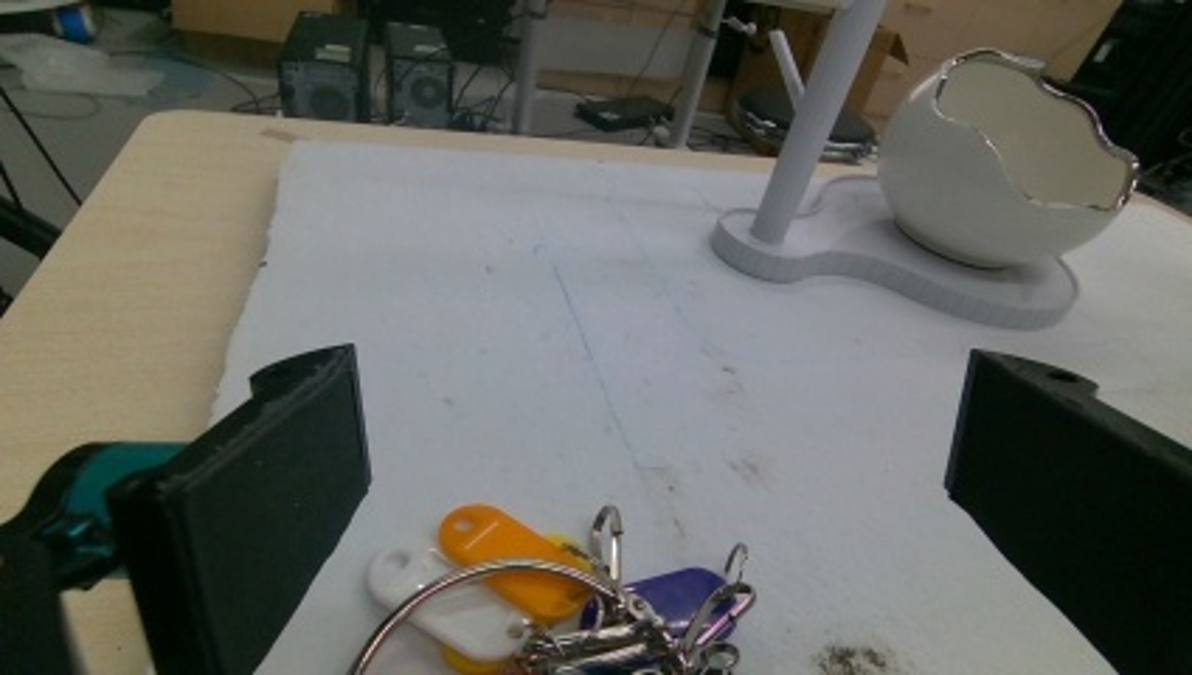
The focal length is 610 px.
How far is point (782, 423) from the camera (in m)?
0.252
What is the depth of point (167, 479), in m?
0.055
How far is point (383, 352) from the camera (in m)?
0.239
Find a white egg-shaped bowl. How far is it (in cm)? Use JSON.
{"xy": [1007, 178], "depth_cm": 32.0}
